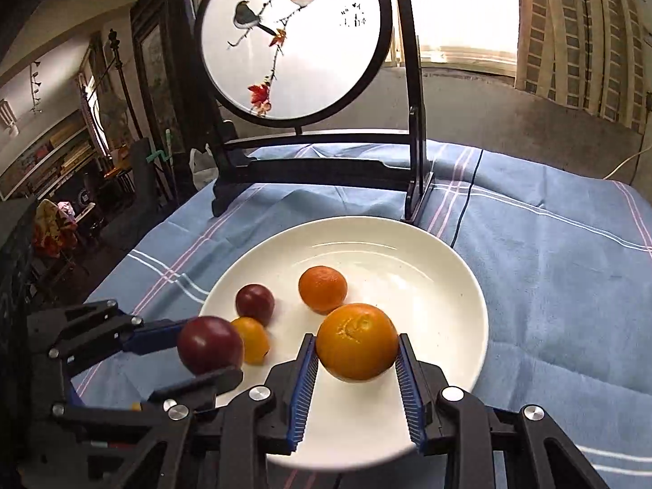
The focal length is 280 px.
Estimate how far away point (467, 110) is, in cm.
79.4
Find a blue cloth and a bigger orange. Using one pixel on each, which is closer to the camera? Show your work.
Blue cloth: pixel (576, 266), depth ≈ 25.1 cm
Bigger orange: pixel (356, 342), depth ≈ 10.0 cm
Depths: 10.0 < 25.1
Closer to the camera: bigger orange
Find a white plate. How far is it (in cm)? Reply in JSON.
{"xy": [399, 268], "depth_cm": 27.7}
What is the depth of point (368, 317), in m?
0.11
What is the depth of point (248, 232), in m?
0.37
